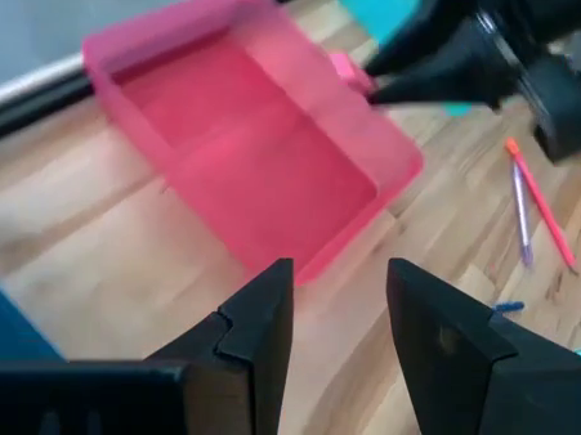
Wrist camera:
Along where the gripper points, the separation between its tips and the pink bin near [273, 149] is 31 centimetres.
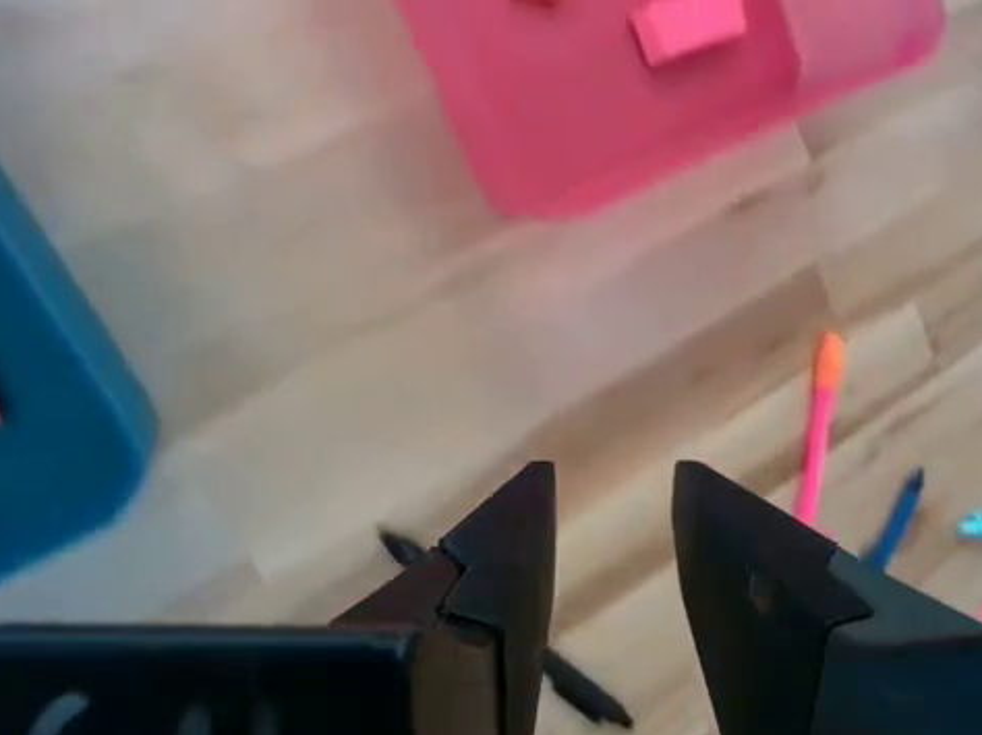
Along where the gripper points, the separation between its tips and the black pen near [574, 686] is 13 centimetres.
